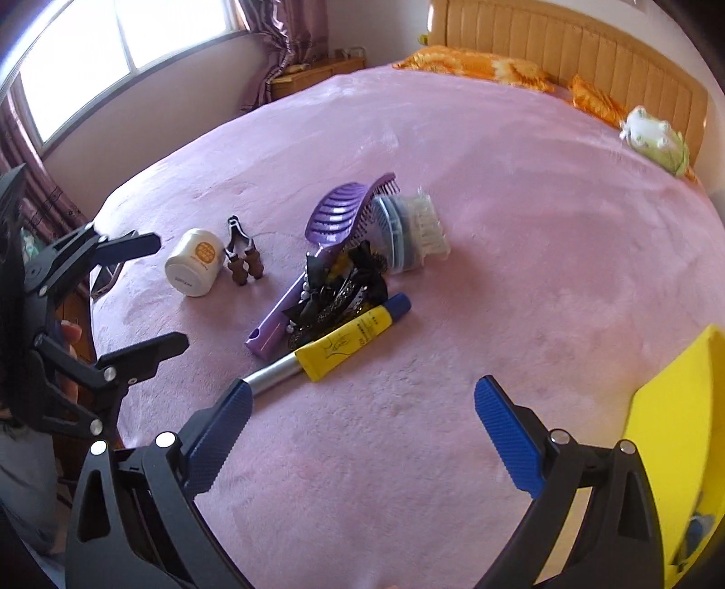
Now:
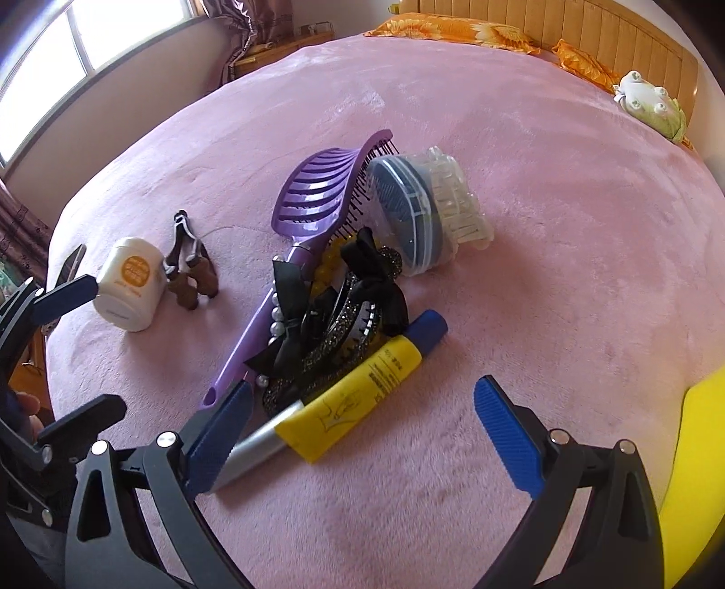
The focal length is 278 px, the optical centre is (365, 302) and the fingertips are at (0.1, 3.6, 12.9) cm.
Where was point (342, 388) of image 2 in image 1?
[340, 331]
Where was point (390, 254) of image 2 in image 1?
[379, 258]
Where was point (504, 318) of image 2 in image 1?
[452, 304]
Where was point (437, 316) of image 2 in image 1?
[405, 297]
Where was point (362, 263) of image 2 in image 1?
[360, 260]
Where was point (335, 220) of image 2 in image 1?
[348, 235]
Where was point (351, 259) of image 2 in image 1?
[354, 258]
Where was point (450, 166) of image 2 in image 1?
[427, 203]
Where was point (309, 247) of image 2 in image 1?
[329, 250]
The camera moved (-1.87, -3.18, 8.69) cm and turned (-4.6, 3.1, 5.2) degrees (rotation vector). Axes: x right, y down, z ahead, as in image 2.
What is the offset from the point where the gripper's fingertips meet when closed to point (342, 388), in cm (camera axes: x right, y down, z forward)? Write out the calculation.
Same point in image 1: (340, 331)
Lens distortion: small
Corrected for the turn = (340, 331) rotated by (4.6, -3.1, -5.2) degrees = (327, 312)
Parallax in y = 312 − 388 = -76 px
Pixels from centre = 312 − 302 = 10 px
Depth = (focal length × move down − pixels from centre × move ahead) ÷ parallax = (278 × (-3.18) − 10 × 8.69) ÷ (-76) = (-884.04 − 86.9) ÷ (-76) = -970.94 ÷ (-76) = 12.8 cm
Right of the camera = (x − centre x) × depth ÷ focal length = (342 − 365) × 12.8 ÷ 278 = -1.1 cm
Down from the camera = (y − centre y) × depth ÷ focal length = (388 − 302) × 12.8 ÷ 278 = 4.0 cm
From the fingertips = (right, down, depth) − fingertips = (-1.1, 4.0, 12.8) − (0.1, 3.6, 12.9) = (-1.2, 0.4, -0.1) cm
If I closed now, would that point be between the fingertips? yes
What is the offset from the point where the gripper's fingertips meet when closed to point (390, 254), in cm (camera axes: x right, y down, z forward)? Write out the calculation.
Same point in image 1: (379, 258)
Lens distortion: small
Corrected for the turn = (379, 258) rotated by (4.6, -3.1, -5.2) degrees = (359, 234)
Parallax in x = 359 − 390 = -31 px
Pixels from centre = 359 − 365 = -6 px
Depth = (focal length × move right − pixels from centre × move ahead) ÷ parallax = (278 × (-1.87) − (-6) × 8.69) ÷ (-31) = (-519.86 − (-52.14)) ÷ (-31) = -467.72 ÷ (-31) = 15.1 cm
Right of the camera = (x − centre x) × depth ÷ focal length = (390 − 365) × 15.1 ÷ 278 = 1.4 cm
Down from the camera = (y − centre y) × depth ÷ focal length = (254 − 302) × 15.1 ÷ 278 = -2.6 cm
From the fingertips = (right, down, depth) − fingertips = (1.4, -2.6, 15.1) − (0.1, 3.6, 12.9) = (1.3, -6.2, 2.2) cm
If I closed now, would that point be between the fingertips? no
